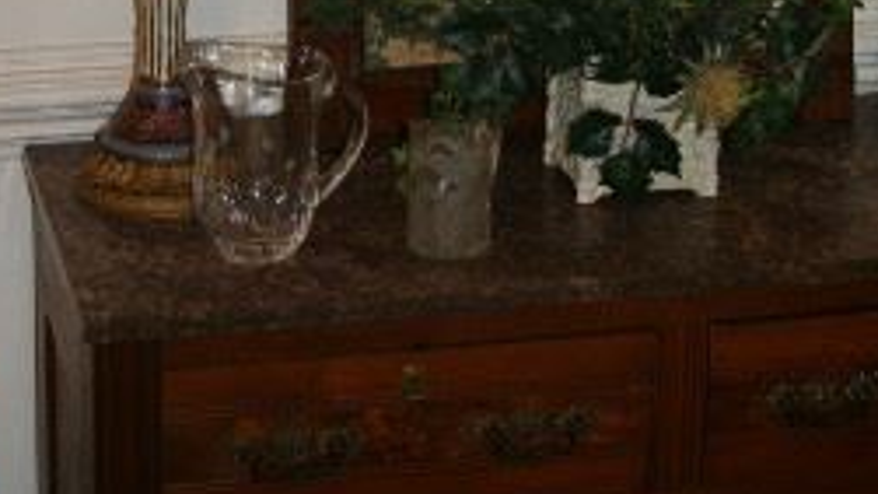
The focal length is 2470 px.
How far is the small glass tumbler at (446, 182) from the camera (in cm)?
219.9
